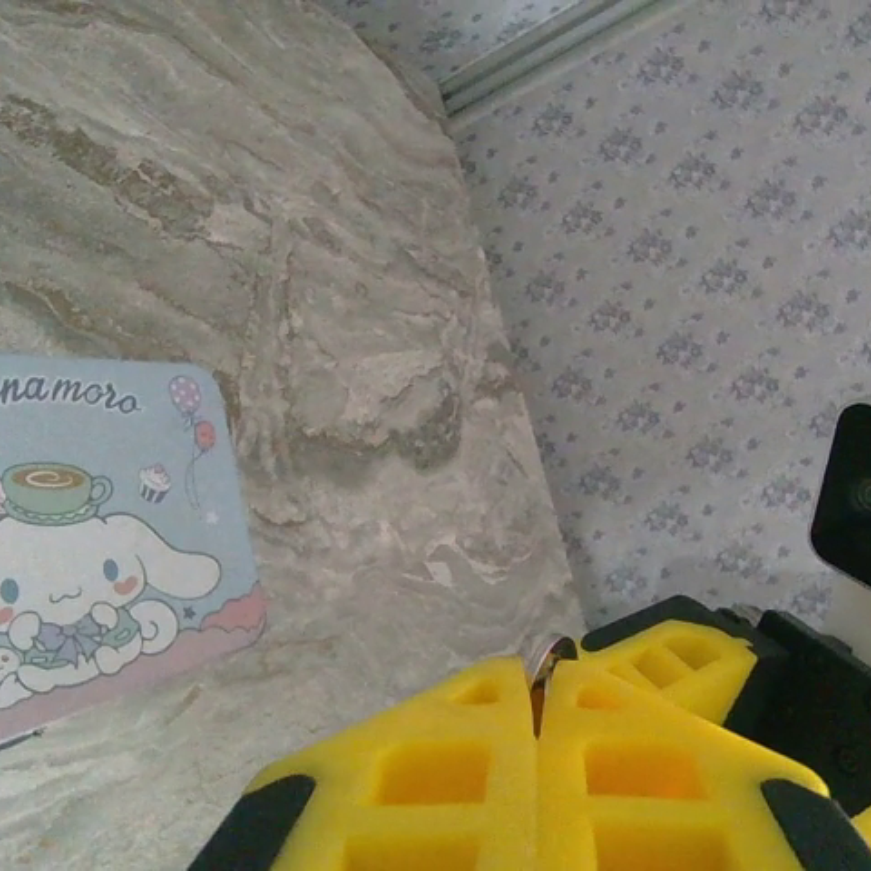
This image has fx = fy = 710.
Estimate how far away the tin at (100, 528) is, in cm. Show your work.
Physical size ≈ 13.1 cm
Opposite edges: (100, 360), (100, 699)
Size in the image = 699 − 360 = 339 px
Depth = focal length × physical size ÷ size in the image = 710 × 13.1 ÷ 339 = 27.4 cm
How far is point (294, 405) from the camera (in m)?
0.48
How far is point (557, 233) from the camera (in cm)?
79.4
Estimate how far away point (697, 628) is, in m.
0.15
